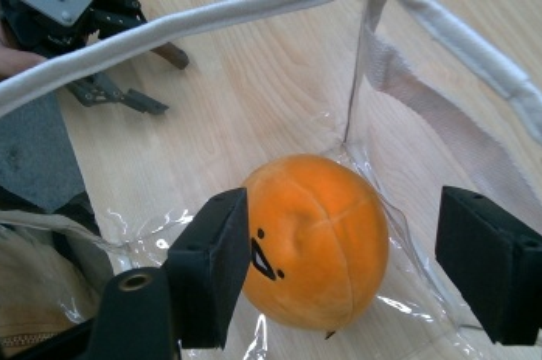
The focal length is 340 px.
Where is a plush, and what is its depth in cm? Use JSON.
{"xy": [319, 228], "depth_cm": 18.8}
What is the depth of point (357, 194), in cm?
20.4
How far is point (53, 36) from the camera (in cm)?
27.8
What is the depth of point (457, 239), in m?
0.09
